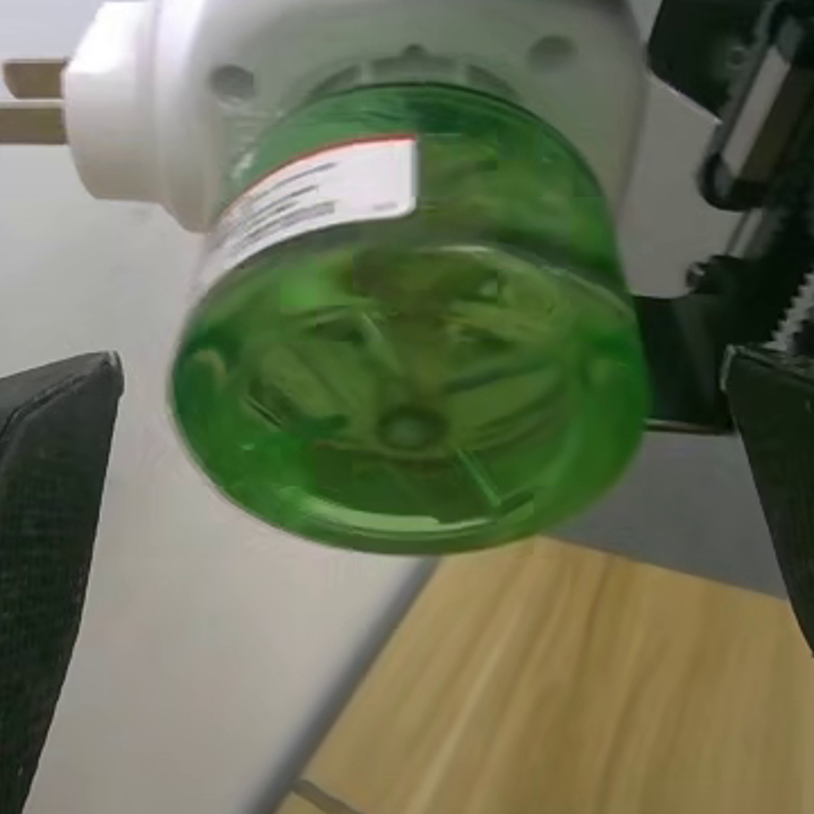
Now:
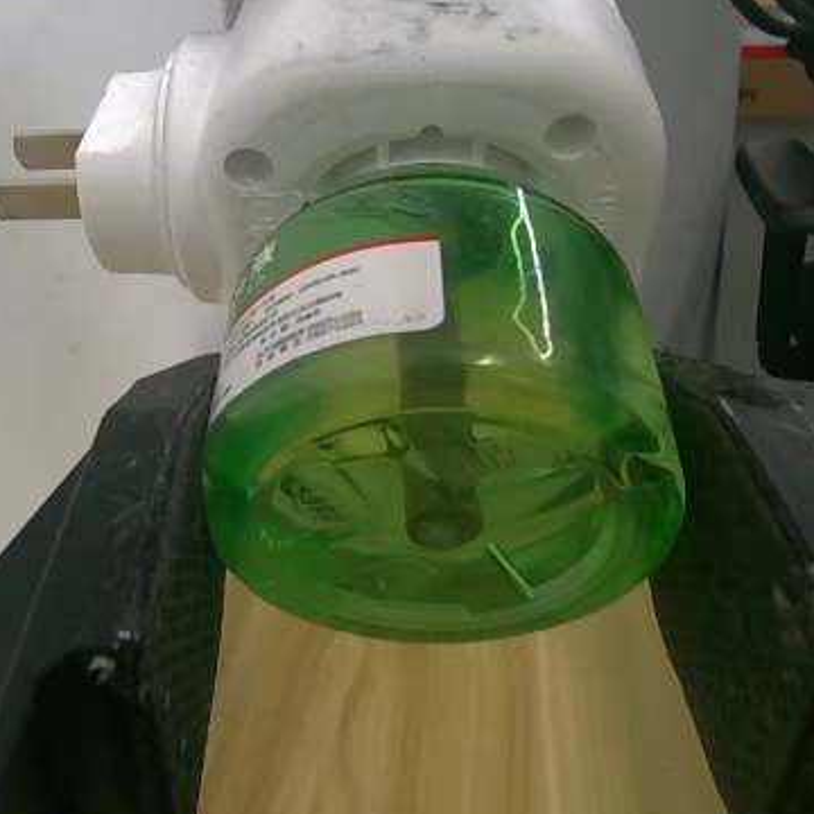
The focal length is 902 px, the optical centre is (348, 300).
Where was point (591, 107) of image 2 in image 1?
moved
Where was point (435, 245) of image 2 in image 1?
moved
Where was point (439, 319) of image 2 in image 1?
moved
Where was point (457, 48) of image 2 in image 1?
moved
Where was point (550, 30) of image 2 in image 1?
moved
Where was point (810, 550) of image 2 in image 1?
on the gripper
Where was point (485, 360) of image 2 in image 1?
moved
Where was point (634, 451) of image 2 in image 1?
on the gripper
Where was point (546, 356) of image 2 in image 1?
moved
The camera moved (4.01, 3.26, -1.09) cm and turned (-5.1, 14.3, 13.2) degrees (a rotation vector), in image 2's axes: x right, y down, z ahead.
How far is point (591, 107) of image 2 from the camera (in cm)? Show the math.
In image 1: it moved, so can't triangulate
Depth by eye: about 9.0 cm
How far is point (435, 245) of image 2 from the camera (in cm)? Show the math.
In image 1: it moved, so can't triangulate
Depth by eye: about 7.4 cm
